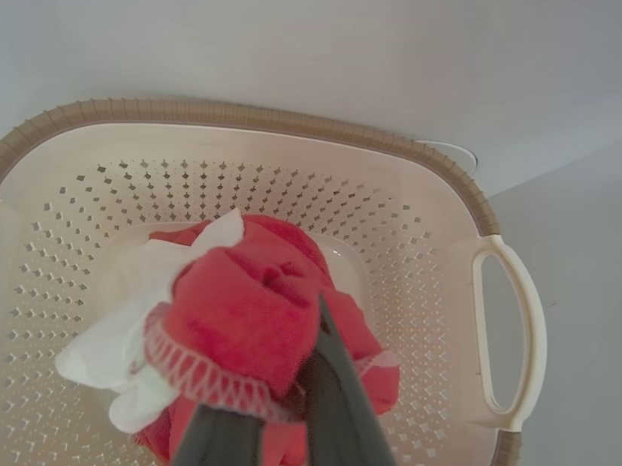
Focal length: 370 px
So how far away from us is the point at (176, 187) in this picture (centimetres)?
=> 25 centimetres
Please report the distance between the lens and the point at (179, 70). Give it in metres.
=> 0.17 metres
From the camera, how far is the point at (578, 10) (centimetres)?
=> 14 centimetres
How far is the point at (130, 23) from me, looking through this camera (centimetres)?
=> 14 centimetres
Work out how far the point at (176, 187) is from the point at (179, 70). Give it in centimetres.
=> 9 centimetres
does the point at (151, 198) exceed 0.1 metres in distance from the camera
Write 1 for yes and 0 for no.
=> 1
